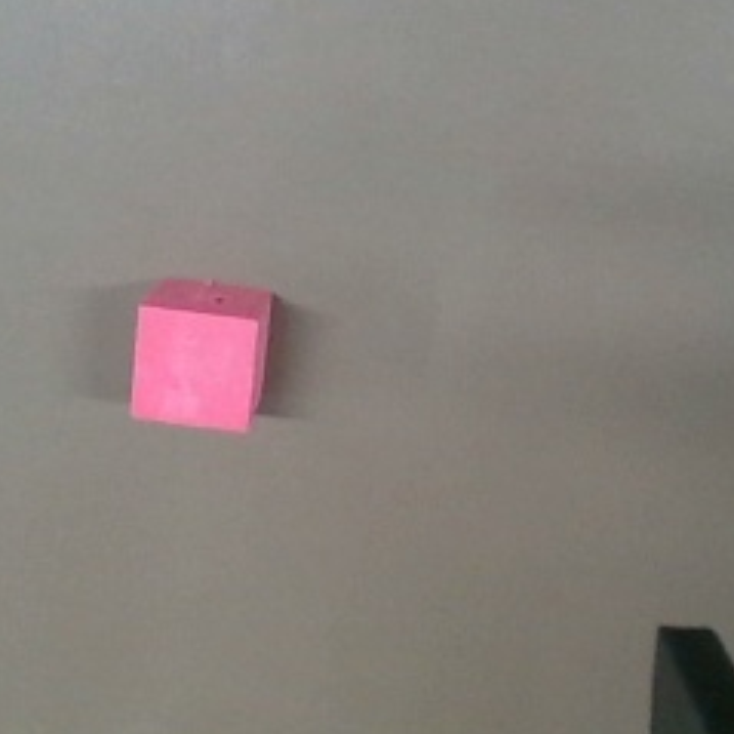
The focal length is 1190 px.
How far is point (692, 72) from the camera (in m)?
0.614
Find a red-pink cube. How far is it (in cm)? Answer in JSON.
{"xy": [201, 330], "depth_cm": 58.2}
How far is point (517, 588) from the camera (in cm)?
66.6
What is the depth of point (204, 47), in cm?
61.5
